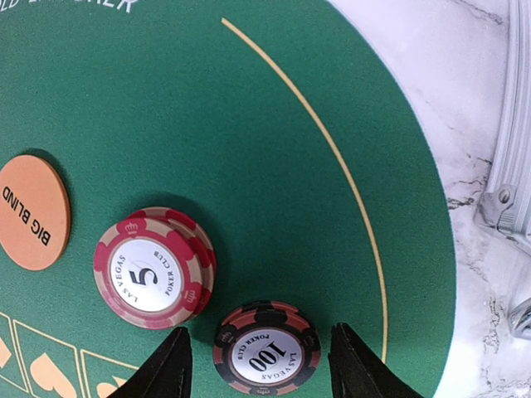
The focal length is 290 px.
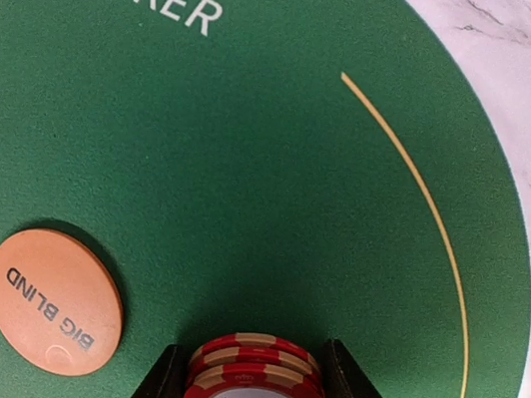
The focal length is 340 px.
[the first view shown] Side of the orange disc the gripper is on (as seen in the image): right
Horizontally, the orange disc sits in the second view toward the left.
